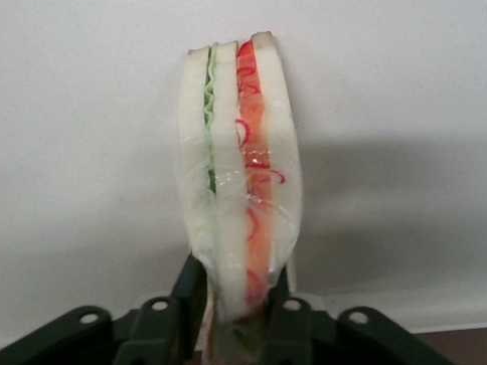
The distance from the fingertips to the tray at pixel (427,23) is 159 millimeters.
